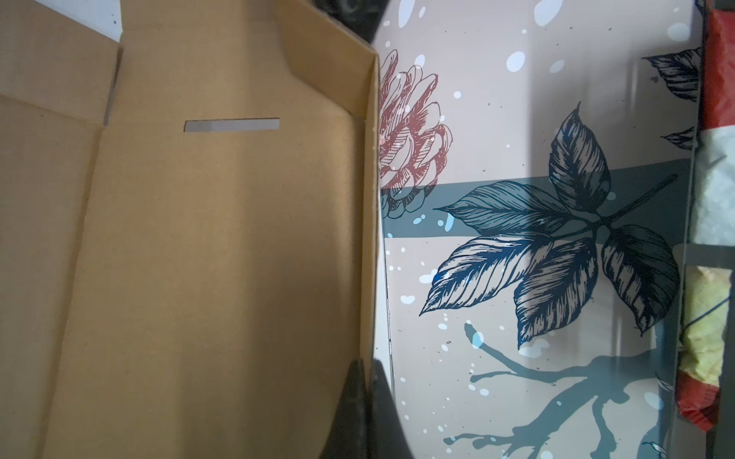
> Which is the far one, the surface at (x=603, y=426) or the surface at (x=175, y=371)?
The surface at (x=603, y=426).
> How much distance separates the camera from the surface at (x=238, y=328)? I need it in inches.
4.9 inches.
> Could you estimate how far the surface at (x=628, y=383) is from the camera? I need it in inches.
13.5 inches.
